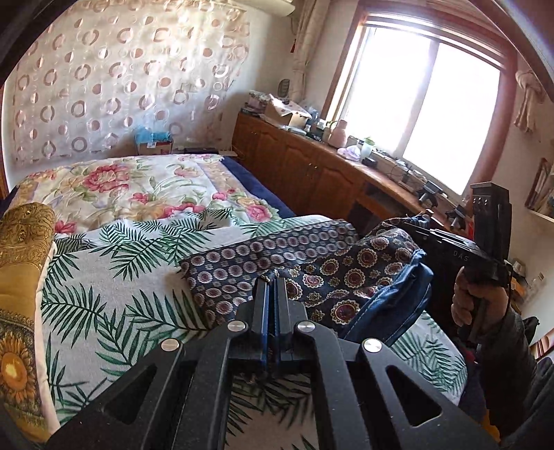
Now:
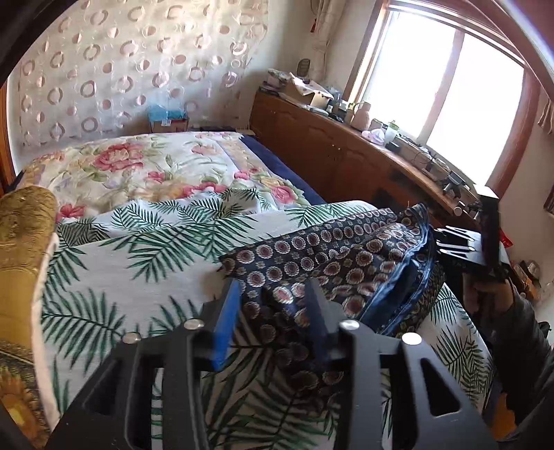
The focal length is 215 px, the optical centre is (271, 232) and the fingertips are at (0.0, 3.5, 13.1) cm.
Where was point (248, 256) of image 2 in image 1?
[199, 260]
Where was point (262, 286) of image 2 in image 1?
[209, 283]
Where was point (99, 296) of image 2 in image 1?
[88, 289]
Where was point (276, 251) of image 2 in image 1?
[222, 257]
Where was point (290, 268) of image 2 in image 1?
[234, 270]
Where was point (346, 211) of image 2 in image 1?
[298, 224]
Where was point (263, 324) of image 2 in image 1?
[207, 310]
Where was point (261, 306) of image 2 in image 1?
[207, 297]
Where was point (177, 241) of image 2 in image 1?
[149, 250]
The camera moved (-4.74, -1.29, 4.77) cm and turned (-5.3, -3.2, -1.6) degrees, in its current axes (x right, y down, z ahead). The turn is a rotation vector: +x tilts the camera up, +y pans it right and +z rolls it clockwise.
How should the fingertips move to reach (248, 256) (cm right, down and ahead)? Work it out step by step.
Same point in image 1: (199, 260)
Lens distortion: too large to triangulate
Estimated depth ~ 18.4 cm
Right of the camera = (x - centre x) * depth / focal length = (248 - 271) * 18.4 / 215 = -2.0 cm
Down from the camera = (y - centre y) * depth / focal length = (256 - 232) * 18.4 / 215 = 2.1 cm
From the fingertips = (right, down, depth) - fingertips = (-2.0, 2.1, 18.4) - (0.0, 3.5, 13.1) = (-2.0, -1.4, 5.3) cm
Would the fingertips close on that exact spot? no
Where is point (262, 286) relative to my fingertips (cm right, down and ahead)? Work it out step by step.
Same point in image 1: (209, 283)
Lens distortion: too large to triangulate
Estimated depth ~ 16.8 cm
Right of the camera ~ -0.7 cm
Down from the camera ~ 4.4 cm
From the fingertips = (right, down, depth) - fingertips = (-0.7, 4.4, 16.8) - (0.0, 3.5, 13.1) = (-0.7, 0.9, 3.7) cm
Would the fingertips close on that exact spot? no
